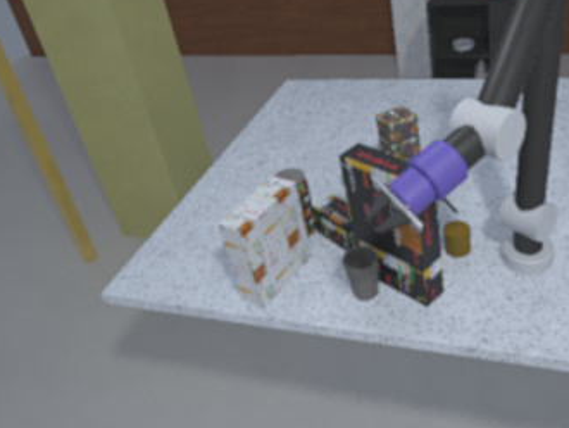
> please estimate depth for the cylinder at x=457, y=239
Use metres. Digits only.
1.22
> Please tell me the depth of the cup at x=362, y=278 as seen from the camera. Use metres. Digits only.
1.16
> I want to know how far the box at x=266, y=240 is from the camera. Use metres. Digits only.
1.20
